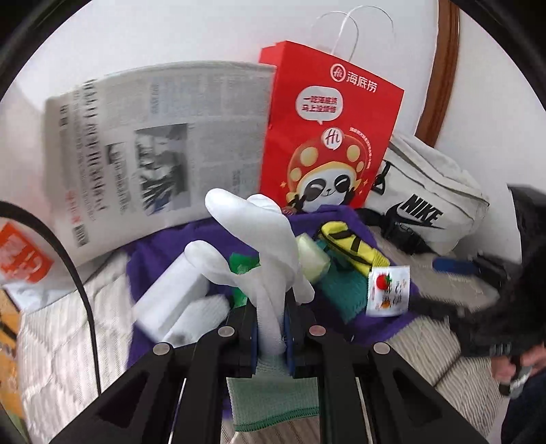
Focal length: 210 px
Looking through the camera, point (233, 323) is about 8.4 cm away.
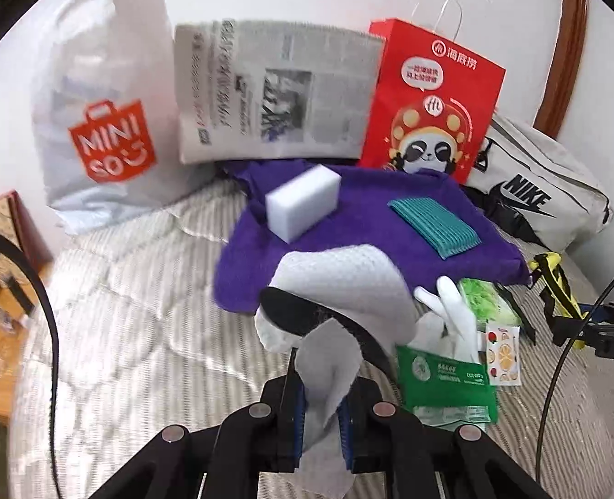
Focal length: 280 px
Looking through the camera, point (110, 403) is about 15.2 cm away.
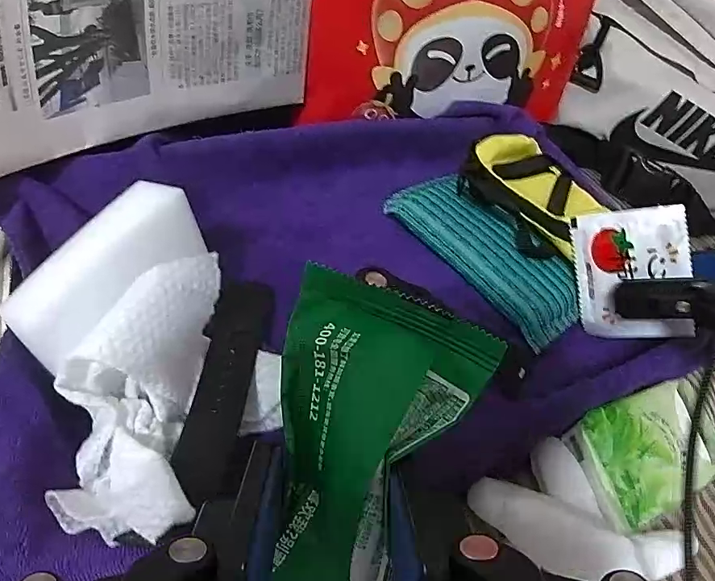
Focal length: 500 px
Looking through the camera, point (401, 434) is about 11.0 cm away.
